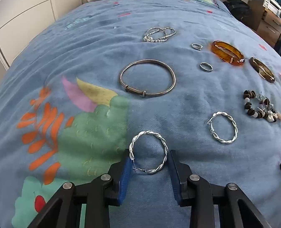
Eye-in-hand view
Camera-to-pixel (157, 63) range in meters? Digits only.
0.170
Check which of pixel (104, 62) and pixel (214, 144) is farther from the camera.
pixel (104, 62)
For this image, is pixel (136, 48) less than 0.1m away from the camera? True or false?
false
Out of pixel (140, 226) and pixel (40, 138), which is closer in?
pixel (140, 226)
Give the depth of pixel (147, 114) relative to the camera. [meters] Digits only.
0.129
